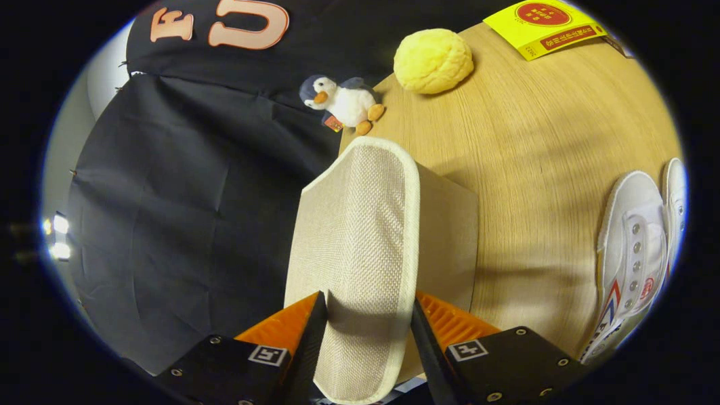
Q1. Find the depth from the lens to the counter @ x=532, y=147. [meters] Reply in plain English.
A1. Along the camera's viewing axis, the counter @ x=532, y=147 is 0.208 meters out.

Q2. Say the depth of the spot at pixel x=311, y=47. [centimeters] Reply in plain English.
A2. In this image, the depth of the spot at pixel x=311, y=47 is roughly 56.1 centimeters.

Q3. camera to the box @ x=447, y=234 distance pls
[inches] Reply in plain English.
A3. From where the picture was taken, the box @ x=447, y=234 is about 7.7 inches away.

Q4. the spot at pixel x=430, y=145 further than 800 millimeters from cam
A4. No.

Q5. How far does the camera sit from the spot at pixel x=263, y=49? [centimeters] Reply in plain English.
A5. Relative to the camera, the spot at pixel x=263, y=49 sits at a depth of 55.6 centimeters.

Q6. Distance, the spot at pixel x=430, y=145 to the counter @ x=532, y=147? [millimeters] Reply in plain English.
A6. The Euclidean distance from the spot at pixel x=430, y=145 to the counter @ x=532, y=147 measures 187 millimeters.

